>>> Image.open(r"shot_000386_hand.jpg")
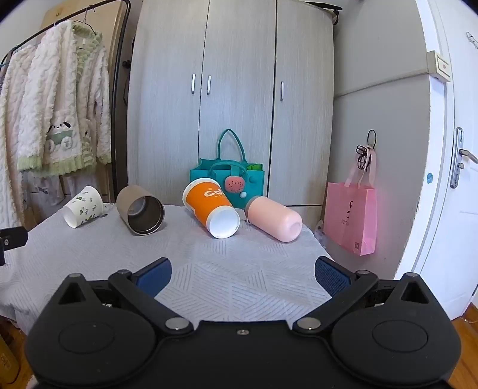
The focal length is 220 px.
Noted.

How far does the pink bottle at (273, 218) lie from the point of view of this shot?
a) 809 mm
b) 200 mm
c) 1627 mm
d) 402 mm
d
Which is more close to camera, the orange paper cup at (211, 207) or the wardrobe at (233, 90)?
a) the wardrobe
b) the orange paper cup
b
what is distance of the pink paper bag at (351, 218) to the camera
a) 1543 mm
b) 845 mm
b
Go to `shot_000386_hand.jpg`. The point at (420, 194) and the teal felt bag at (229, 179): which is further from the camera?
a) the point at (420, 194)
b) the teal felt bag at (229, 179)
b
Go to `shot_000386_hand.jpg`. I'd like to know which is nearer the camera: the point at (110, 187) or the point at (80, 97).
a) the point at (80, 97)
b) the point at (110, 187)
a
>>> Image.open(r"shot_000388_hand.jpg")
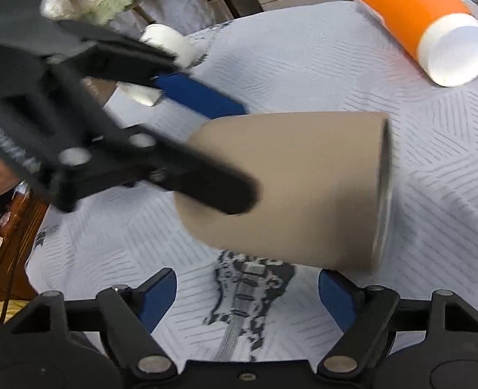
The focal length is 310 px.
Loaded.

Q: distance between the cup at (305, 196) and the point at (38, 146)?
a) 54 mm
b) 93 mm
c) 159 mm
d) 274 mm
b
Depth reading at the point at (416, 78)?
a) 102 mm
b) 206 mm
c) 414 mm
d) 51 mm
b
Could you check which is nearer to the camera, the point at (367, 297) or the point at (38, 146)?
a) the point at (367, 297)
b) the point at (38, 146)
b
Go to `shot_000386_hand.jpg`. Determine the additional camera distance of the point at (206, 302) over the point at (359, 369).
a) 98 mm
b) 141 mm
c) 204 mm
c
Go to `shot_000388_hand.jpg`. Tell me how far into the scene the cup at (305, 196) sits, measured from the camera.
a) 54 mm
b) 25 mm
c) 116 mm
c
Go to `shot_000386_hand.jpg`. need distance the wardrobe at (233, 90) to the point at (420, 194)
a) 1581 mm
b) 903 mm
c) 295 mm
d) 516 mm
b
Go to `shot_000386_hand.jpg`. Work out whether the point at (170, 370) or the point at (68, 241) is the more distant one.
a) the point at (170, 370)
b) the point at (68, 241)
b
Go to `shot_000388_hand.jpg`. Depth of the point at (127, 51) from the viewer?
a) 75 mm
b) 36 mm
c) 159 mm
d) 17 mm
c
